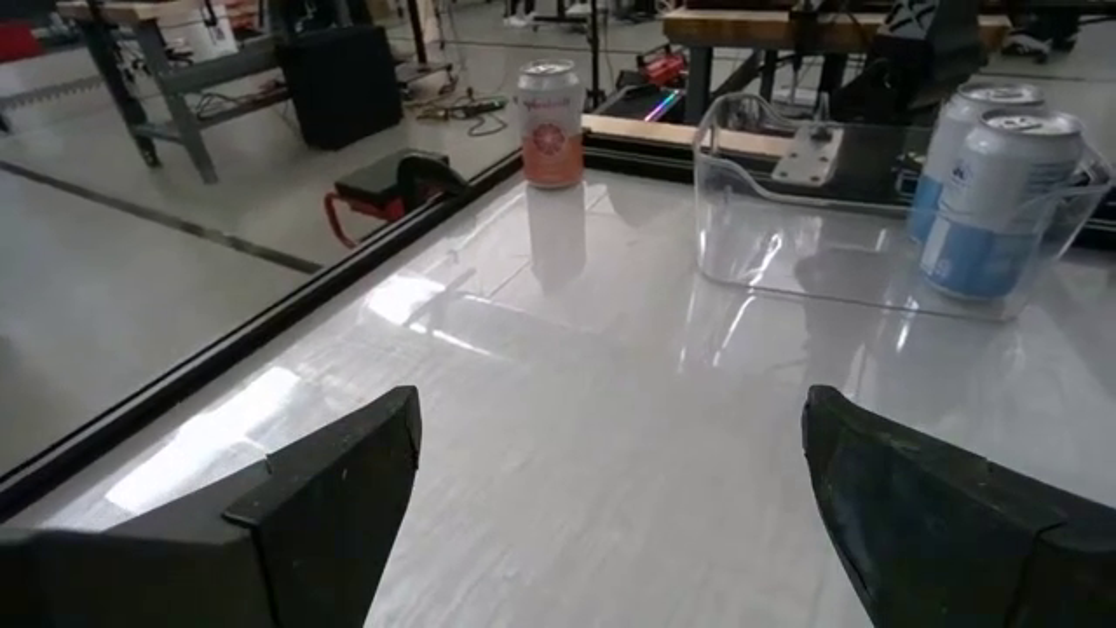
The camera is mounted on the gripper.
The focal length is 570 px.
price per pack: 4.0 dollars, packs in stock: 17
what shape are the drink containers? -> cylindrical
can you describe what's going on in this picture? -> a pair of dark gripper fingers reaches over a glossy white tabletop with a few drink cans and a clear plastic bin on it. behind the table there's a workshop-like room with workbenches, cables and equipment on a pale floor.
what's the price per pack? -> the price per pack is 4.0 dollars.
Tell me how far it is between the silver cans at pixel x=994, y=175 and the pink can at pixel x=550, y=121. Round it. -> Roughly 39 cm.
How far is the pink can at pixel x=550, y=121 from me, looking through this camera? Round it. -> About 59 cm from the camera.
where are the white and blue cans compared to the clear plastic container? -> the white and blue cans are in the clear plastic container, at its right end.
